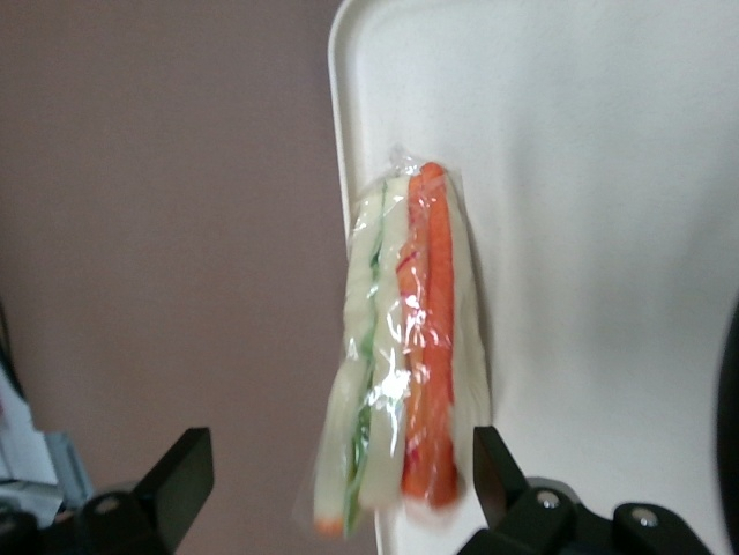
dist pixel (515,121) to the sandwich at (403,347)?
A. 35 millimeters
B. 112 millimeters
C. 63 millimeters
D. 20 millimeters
B
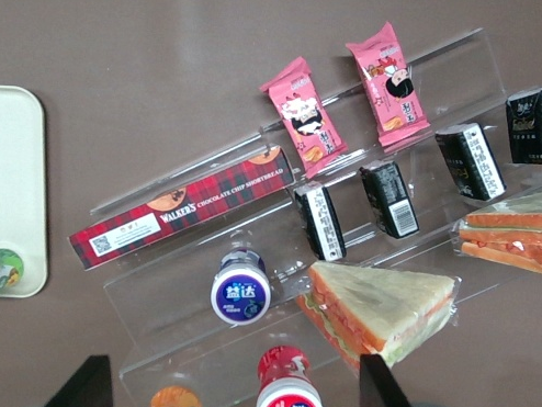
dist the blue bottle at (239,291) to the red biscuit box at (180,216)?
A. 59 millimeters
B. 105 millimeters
B
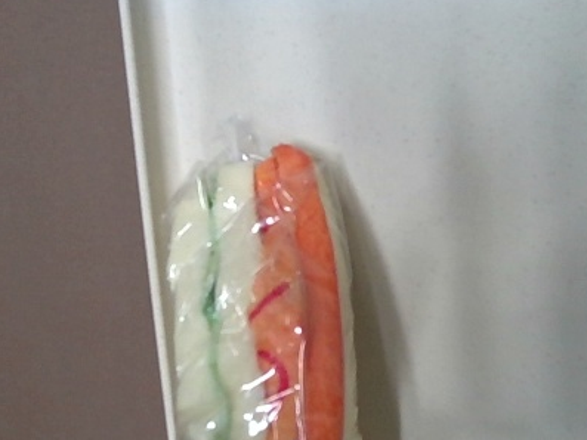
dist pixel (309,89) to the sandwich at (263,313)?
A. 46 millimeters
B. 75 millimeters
B
